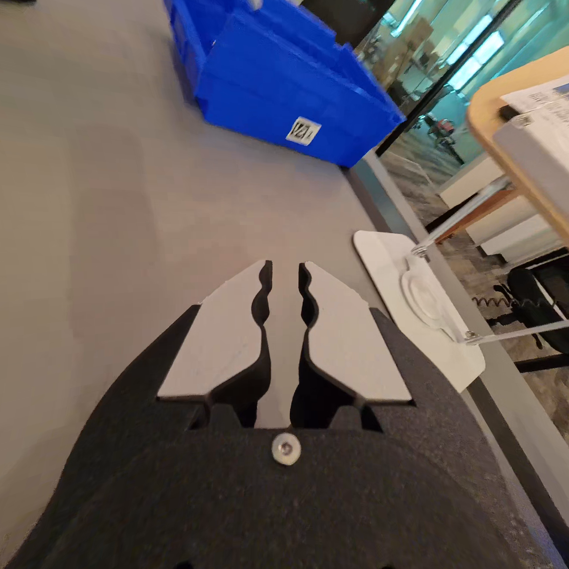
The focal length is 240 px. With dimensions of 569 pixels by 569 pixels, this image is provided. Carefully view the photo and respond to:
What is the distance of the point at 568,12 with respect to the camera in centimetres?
366.1

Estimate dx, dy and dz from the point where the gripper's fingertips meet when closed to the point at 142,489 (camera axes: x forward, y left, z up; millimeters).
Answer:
(-100, 27, -48)

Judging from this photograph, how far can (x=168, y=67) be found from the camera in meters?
0.295

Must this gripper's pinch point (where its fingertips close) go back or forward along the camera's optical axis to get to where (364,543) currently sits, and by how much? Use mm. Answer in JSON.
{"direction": "back", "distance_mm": 104}

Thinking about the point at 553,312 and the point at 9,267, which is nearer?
the point at 9,267

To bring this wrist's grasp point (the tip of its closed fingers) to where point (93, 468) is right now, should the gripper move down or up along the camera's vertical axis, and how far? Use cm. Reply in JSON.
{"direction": "down", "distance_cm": 4.8}

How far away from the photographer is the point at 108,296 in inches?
5.73

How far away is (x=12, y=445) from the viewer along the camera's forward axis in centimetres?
10.1

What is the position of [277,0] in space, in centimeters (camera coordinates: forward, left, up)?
(34.7, 1.0, 41.2)

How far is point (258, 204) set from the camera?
25.9 centimetres

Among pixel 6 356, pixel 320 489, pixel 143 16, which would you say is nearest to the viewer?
pixel 320 489

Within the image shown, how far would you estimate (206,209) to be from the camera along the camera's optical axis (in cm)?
21.8

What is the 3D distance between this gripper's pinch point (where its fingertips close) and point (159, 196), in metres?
0.135

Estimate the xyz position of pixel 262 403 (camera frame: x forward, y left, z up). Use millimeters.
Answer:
(161, 15, -80)

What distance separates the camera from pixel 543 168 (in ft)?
0.644

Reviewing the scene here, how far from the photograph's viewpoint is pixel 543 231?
3.013 metres

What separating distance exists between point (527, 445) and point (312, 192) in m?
0.423

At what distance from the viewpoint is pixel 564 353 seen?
50.63 inches

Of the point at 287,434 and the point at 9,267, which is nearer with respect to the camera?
the point at 287,434

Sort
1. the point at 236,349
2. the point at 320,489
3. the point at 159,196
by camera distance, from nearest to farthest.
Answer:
the point at 320,489
the point at 236,349
the point at 159,196

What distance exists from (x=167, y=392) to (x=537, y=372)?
11.261ft

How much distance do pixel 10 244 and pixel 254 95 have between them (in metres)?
0.258

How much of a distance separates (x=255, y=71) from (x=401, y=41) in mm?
6279

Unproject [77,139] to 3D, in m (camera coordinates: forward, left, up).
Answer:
(0.185, 0.160, 0.112)

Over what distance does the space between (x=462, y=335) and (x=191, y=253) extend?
371 mm

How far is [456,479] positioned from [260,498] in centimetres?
4.0

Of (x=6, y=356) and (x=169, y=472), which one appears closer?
(x=169, y=472)
